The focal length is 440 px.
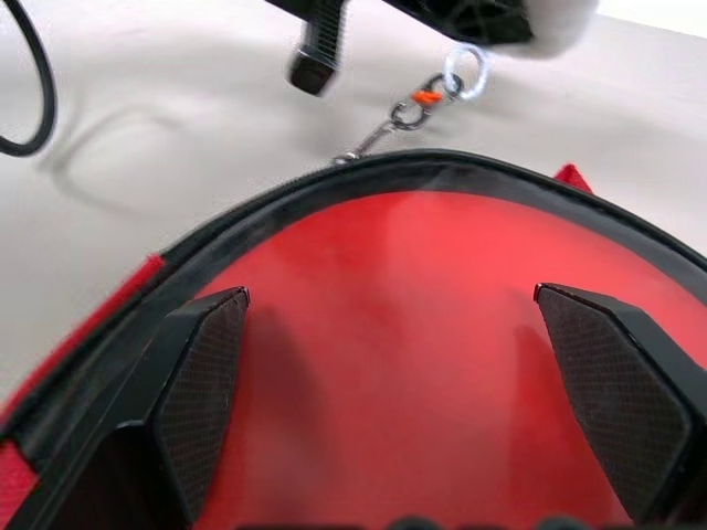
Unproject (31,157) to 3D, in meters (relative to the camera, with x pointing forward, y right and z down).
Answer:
(0.173, -0.126, -0.043)

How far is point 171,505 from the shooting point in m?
0.064

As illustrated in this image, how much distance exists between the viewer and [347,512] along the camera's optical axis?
8.5cm

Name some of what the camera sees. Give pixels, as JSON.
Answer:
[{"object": "short chain", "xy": [410, 108]}]

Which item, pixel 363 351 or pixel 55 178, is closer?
pixel 363 351

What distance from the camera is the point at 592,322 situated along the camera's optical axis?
0.081m

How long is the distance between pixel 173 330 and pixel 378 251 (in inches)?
2.54

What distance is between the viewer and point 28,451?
0.262 ft

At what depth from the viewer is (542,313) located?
0.106m

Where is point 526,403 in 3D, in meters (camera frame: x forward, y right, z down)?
(0.096, 0.040, 0.031)

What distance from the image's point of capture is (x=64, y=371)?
8.9 centimetres

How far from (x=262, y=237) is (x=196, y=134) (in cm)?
9.1

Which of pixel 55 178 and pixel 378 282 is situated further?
pixel 55 178

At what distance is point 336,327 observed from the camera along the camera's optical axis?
0.353 ft

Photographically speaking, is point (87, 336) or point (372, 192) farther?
point (372, 192)

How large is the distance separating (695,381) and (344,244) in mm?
83

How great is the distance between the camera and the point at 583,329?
8.4 centimetres

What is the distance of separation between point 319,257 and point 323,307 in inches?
0.62
